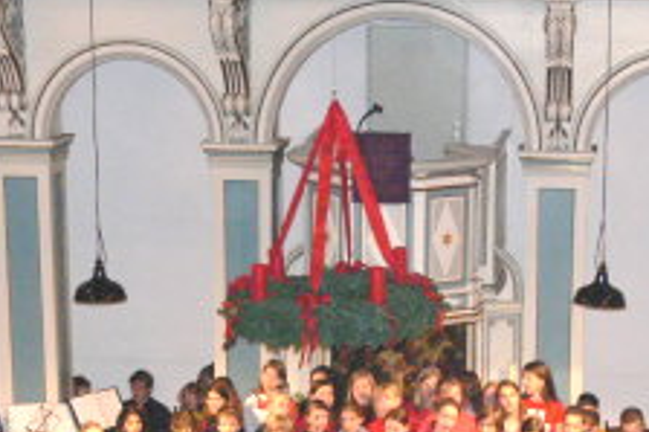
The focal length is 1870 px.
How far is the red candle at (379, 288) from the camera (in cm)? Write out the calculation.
Endpoints: (378, 266), (378, 305)
Physical size ~ 23.5 cm
Apparent size = 305 - 266 = 39 px
Distance from the camera = focal length * physical size / apparent size = 1870 * 23.5 / 39 = 1126.8 cm
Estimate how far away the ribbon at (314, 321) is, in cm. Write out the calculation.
Endpoints: (312, 290), (314, 353)
Physical size ~ 33.9 cm
Apparent size = sqrt((314 - 312)**2 + (353 - 290)**2) = 63 px
Distance from the camera = focal length * physical size / apparent size = 1870 * 33.9 / 63 = 1006.2 cm
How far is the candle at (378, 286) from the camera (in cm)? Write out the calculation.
Endpoints: (378, 266), (378, 305)
Physical size ~ 23.5 cm
Apparent size = 305 - 266 = 39 px
Distance from the camera = focal length * physical size / apparent size = 1870 * 23.5 / 39 = 1126.8 cm
